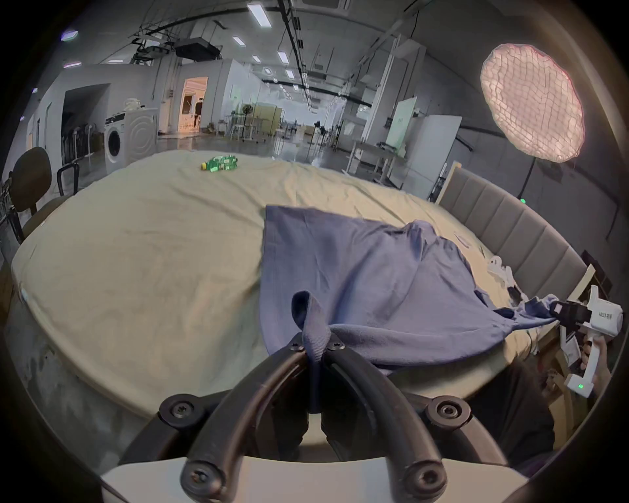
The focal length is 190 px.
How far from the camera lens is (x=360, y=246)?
401mm

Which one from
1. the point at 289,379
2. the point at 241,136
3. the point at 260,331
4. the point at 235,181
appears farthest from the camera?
the point at 241,136

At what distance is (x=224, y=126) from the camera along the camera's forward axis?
4716 mm

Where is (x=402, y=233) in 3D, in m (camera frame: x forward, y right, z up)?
(0.514, 0.261, 0.056)

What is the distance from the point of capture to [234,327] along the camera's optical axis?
0.666 feet

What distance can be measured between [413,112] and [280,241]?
4923 millimetres

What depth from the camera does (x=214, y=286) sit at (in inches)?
9.39

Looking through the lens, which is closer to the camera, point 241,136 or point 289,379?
point 289,379

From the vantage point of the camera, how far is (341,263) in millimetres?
341

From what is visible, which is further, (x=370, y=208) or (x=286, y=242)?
(x=370, y=208)

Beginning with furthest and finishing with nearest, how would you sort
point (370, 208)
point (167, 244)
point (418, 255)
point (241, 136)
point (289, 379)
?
point (241, 136) > point (370, 208) > point (418, 255) > point (167, 244) > point (289, 379)

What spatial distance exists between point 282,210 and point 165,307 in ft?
1.084

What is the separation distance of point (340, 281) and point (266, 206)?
270 mm

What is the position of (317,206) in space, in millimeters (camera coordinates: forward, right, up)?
(536, 9, 134)

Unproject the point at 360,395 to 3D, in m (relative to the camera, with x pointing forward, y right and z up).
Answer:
(0.054, 0.016, -0.052)

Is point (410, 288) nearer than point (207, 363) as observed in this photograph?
No

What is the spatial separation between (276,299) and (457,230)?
41.09 inches

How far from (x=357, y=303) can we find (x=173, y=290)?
266 millimetres

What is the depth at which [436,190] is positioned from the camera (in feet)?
8.246

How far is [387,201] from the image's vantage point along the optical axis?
2.643 feet

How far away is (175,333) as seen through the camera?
169 millimetres

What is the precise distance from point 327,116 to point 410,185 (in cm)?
467.4

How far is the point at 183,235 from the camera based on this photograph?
0.300 metres
